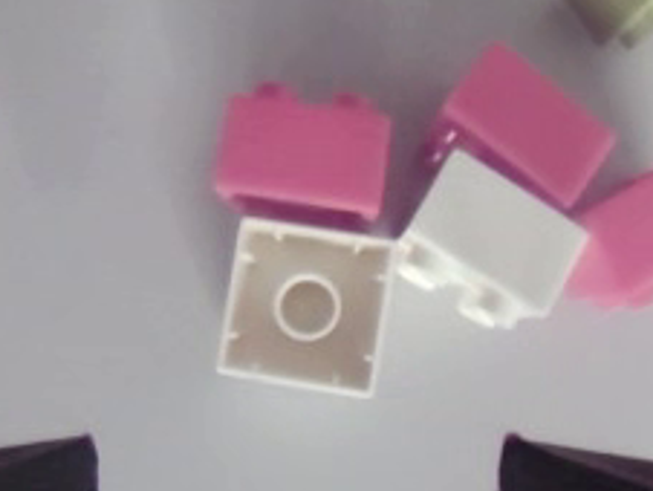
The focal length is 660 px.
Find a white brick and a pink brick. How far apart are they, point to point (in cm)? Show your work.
White brick: pixel (307, 310), depth ≈ 13.2 cm
Pink brick: pixel (299, 145), depth ≈ 12.4 cm
Difference across the image ≈ 3.2 cm
Depth difference = 13.2 - 12.4 = 0.8 cm
Straight-line distance = sqrt(difference across the image^2 + depth difference^2) = sqrt(3.2^2 + 0.8^2) = 3.3 cm
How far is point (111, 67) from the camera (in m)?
0.157
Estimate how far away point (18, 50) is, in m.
0.158
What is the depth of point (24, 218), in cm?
15.6
